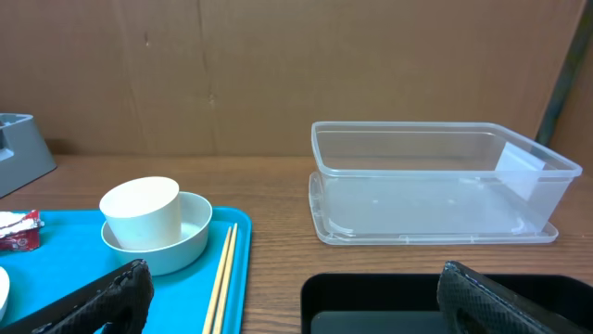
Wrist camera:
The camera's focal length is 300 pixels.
Question: Check whether the spot at pixel (457, 240) lies at a greater depth than the spot at pixel (68, 279). (yes/no)
Answer: Yes.

Question: The spot at pixel (274, 122) — depth? Round it.
Answer: The camera is 24 inches from the spot at pixel (274, 122).

Question: Taking depth into account, what's the distance between the spot at pixel (457, 240) and the spot at pixel (68, 279)? Round it.
Answer: About 18 inches, straight-line.

Question: What's the distance to the spot at pixel (422, 25) from the camera position? Round it.
Answer: It's about 21 inches away.

Question: Nearer to camera: the spot at pixel (439, 51), or the spot at pixel (132, 244)?
Answer: Pretty sure it's the spot at pixel (132, 244).

Question: From the viewpoint of this shot, is the spot at pixel (372, 289) under 20 inches away? (yes/no)
Answer: Yes.

Question: I'd like to know the distance between the spot at pixel (274, 122) and the spot at pixel (132, 244). Round it.
Answer: I get 15 inches.

